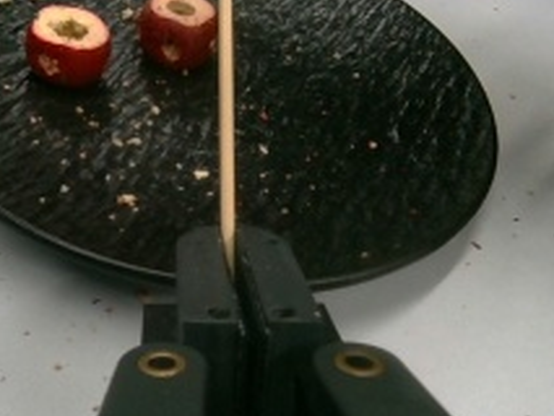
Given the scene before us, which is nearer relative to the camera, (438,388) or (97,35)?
(438,388)

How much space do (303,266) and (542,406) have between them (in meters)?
0.079

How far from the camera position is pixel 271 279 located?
0.288 ft

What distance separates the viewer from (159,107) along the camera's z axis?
200 millimetres

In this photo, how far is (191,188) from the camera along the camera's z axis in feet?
0.576

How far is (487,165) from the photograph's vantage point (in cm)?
20.2

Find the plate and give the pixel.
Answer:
[347, 126]

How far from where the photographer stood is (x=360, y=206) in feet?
0.603

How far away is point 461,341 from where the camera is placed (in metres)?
0.177

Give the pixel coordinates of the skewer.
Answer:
[222, 100]

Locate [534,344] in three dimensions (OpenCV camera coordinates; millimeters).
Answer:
(76, 41, 183)

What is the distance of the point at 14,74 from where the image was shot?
188 mm

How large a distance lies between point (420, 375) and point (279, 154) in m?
0.083

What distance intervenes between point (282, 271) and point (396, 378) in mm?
26

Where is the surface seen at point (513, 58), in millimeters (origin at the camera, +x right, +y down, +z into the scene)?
(113, -73, 306)

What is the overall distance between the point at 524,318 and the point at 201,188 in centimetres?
10.8

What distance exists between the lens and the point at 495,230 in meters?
0.215

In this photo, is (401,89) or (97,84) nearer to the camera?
(97,84)

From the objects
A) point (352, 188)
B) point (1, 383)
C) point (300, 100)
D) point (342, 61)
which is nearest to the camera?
point (1, 383)
